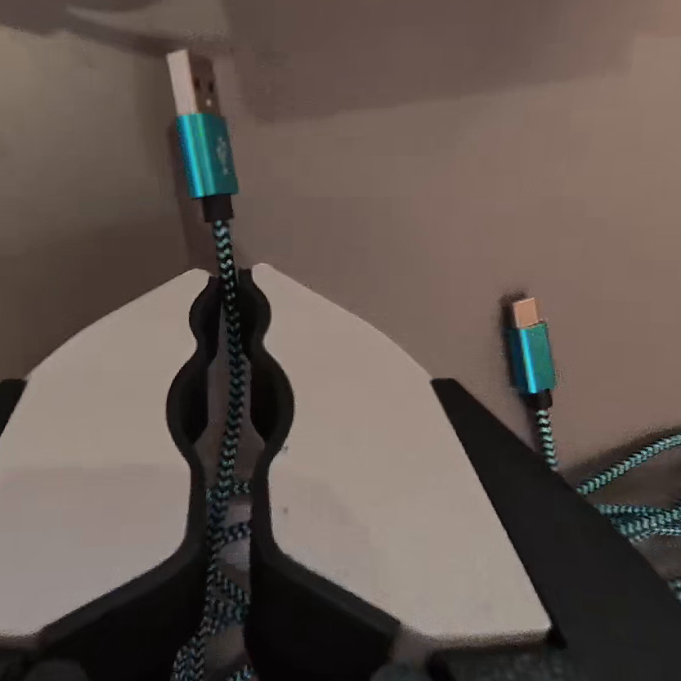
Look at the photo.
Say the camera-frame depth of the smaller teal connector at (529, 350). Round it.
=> Roughly 18 centimetres
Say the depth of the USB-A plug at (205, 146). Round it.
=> Roughly 13 centimetres
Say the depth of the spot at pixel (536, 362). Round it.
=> Roughly 18 centimetres
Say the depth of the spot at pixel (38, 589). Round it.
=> Roughly 6 centimetres
